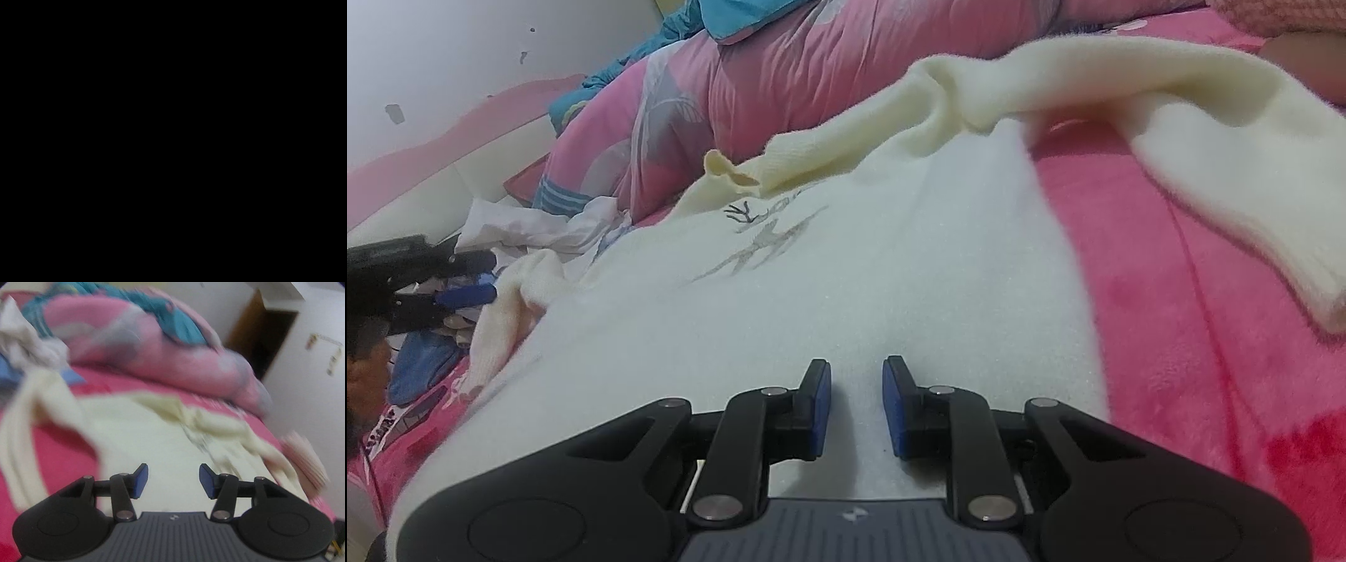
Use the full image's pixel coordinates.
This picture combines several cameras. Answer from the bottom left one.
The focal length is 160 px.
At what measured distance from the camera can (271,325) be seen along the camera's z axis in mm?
1859

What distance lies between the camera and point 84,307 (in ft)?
1.23

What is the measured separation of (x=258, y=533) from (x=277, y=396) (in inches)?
79.78

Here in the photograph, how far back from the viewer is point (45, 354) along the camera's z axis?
28.6cm

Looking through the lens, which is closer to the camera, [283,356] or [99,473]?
[99,473]

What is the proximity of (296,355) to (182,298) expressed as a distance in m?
1.73

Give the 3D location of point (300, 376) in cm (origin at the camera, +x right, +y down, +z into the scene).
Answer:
(141.5, -53.4, 137.4)

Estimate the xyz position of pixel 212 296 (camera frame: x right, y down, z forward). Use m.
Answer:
(0.578, -1.899, 1.886)

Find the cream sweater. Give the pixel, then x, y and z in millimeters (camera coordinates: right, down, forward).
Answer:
(150,436), at (-44, 30, 325)

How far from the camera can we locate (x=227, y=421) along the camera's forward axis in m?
0.45

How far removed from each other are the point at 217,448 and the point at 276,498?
339 millimetres

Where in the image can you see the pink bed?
(62, 459)

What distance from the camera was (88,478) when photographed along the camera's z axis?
8.7 centimetres

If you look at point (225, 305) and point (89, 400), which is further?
point (225, 305)

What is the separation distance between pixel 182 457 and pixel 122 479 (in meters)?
0.23

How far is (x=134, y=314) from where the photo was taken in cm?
46.6

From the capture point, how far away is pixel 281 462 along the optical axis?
1.432 feet

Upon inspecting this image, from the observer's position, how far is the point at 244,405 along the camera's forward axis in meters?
0.91

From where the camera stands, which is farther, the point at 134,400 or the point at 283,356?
the point at 283,356
